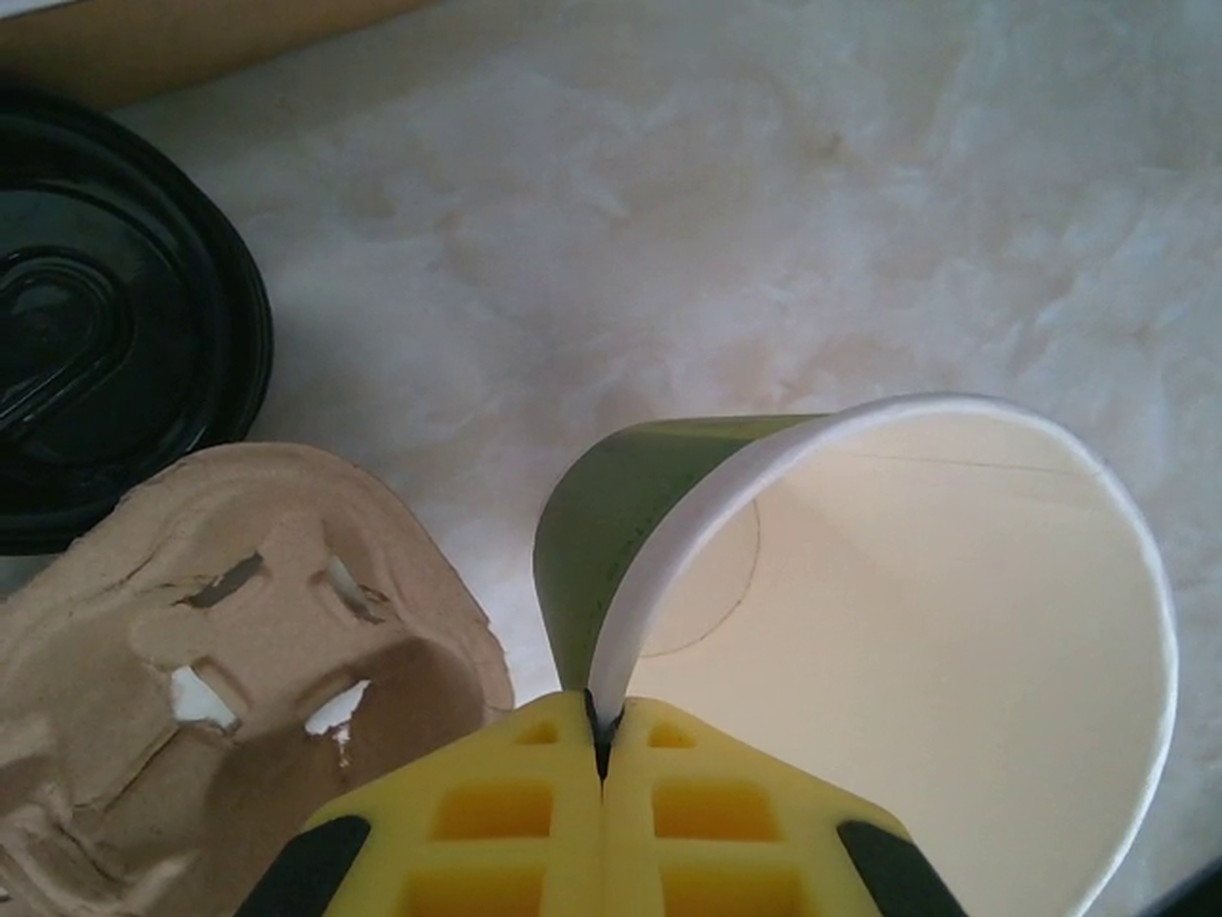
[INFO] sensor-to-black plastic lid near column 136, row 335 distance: 175 millimeters
